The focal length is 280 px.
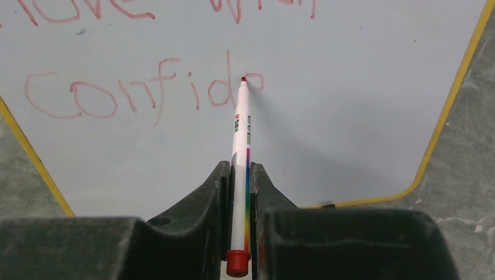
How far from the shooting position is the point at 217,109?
216 mm

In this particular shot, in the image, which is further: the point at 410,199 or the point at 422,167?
the point at 410,199

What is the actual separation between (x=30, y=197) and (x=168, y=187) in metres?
0.173

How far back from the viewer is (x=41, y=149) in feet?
0.747

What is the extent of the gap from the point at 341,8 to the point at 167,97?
0.132 meters

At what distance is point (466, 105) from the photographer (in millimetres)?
377

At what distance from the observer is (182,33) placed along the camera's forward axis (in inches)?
7.10

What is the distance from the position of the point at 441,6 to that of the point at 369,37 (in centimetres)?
4.8

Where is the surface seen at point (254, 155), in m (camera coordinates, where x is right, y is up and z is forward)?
(0.006, -0.013, 0.245)

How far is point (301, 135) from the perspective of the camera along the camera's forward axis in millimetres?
235

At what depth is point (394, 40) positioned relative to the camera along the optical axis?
19.0cm

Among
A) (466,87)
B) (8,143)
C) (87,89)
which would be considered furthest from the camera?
(466,87)

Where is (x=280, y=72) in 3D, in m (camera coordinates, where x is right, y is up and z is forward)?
(0.023, 0.048, 0.200)

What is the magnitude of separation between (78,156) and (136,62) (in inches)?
4.02

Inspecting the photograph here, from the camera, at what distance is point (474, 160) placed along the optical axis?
35.6 centimetres

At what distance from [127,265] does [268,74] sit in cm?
17.7

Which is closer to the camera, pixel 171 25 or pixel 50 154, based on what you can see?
pixel 171 25

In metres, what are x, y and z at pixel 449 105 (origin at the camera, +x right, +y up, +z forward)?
(0.165, 0.028, 0.226)

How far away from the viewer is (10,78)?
191 millimetres

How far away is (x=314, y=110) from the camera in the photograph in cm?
22.1

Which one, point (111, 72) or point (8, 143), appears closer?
point (111, 72)

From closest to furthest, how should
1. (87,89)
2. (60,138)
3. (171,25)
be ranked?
(171,25)
(87,89)
(60,138)

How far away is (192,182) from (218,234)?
0.550ft
